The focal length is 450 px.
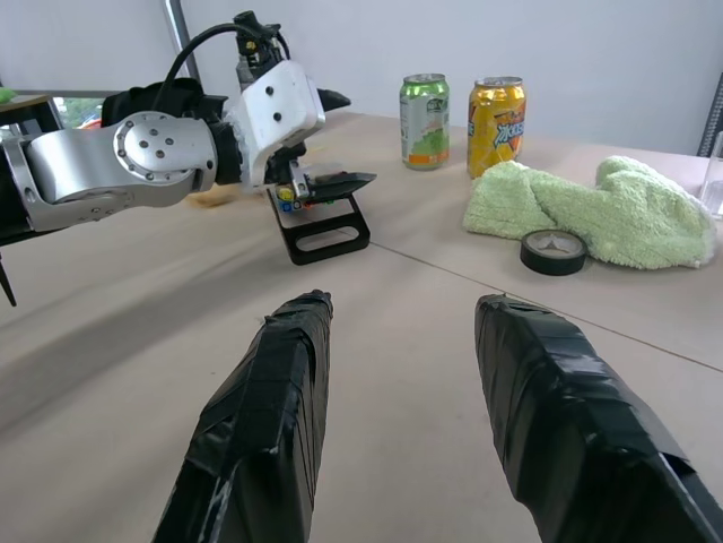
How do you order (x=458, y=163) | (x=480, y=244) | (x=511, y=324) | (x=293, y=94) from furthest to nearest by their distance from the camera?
(x=458, y=163) > (x=480, y=244) > (x=293, y=94) > (x=511, y=324)

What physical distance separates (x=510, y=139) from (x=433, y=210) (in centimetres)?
11.8

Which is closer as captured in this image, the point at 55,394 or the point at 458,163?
the point at 55,394

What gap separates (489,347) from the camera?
0.088 m

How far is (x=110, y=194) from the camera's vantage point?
0.951ft

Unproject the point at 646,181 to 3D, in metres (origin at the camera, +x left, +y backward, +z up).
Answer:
(-0.238, -0.367, 0.074)

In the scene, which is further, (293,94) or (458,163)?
(458,163)

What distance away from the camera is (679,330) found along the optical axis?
28.8 centimetres

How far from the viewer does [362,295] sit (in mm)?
355

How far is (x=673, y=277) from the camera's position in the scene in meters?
0.335

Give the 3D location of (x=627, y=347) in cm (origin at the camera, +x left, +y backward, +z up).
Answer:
(-16.9, -28.0, -4.8)

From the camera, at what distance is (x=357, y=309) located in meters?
0.341

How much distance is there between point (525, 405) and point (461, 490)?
0.165 m

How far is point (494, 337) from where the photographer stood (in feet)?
0.280

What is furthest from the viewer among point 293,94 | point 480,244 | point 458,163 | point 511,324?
point 458,163

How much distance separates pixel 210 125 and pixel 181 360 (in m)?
0.173

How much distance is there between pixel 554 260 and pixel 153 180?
11.73 inches

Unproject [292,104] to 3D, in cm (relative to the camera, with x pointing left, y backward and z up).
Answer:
(4.4, -29.7, 11.1)

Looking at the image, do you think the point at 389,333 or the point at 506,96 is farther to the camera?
the point at 506,96

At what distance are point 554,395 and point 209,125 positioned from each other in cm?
33.0

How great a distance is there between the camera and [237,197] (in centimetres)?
55.4

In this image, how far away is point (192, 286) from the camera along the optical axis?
392 mm

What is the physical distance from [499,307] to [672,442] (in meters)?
0.035
